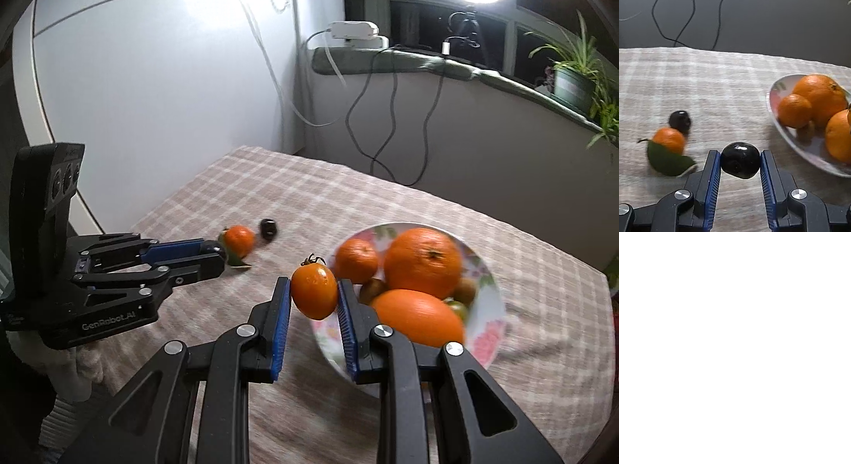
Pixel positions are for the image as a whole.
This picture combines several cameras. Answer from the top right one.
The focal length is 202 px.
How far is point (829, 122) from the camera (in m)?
0.214
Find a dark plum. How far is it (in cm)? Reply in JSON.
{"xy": [739, 161], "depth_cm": 11.5}
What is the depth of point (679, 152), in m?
0.172
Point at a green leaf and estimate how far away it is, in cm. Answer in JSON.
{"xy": [668, 160], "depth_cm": 16.3}
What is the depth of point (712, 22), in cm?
58.6
